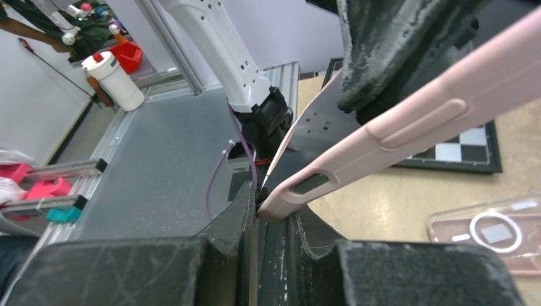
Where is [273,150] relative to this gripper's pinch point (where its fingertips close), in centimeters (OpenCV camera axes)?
(-0.3, -3.8, 38.5)

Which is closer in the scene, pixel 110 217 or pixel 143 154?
pixel 110 217

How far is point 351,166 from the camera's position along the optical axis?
2.89 inches

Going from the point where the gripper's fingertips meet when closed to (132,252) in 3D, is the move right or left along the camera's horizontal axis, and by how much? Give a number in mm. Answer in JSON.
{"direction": "left", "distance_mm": 16}

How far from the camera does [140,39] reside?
36.07 inches

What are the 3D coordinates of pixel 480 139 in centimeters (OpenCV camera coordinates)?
(32.9, -2.7, 44.0)

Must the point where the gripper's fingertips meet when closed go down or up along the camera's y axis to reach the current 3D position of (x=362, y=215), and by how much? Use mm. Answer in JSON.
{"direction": "down", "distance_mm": 68}

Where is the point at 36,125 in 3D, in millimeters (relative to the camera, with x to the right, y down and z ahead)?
(-2047, -265, 2342)

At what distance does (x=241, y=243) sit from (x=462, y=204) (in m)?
0.444

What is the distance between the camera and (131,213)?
59.4 centimetres

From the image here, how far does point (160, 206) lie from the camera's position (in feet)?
1.902

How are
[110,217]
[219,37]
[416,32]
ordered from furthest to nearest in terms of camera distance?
[110,217] > [219,37] > [416,32]

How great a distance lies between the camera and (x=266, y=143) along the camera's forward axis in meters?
0.513

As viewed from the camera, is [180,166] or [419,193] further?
[180,166]

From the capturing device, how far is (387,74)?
0.211 ft

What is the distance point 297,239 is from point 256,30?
70.2cm

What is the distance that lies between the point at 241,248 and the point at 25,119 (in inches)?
119.37

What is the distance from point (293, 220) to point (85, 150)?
2.891 m

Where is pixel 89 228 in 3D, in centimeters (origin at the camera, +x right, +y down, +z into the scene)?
(-41.2, 15.9, 60.6)

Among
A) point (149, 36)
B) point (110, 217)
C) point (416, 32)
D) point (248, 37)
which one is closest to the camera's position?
point (416, 32)

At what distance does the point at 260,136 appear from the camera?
0.478m

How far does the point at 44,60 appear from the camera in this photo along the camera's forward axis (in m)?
2.506

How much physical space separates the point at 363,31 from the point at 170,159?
65.0cm

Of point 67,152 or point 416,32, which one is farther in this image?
point 67,152

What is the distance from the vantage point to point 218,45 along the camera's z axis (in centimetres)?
37.9

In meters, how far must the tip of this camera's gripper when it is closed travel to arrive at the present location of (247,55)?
0.323

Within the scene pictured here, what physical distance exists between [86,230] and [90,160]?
20.4 centimetres
